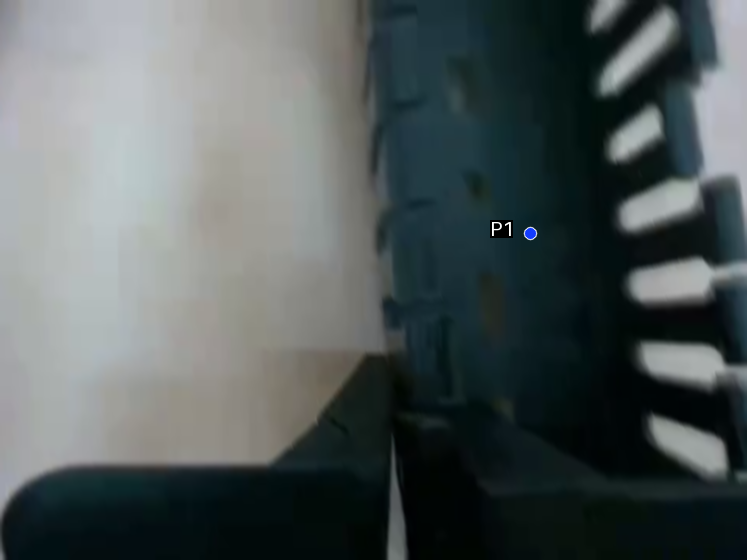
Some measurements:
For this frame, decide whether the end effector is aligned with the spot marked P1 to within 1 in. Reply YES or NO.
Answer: NO
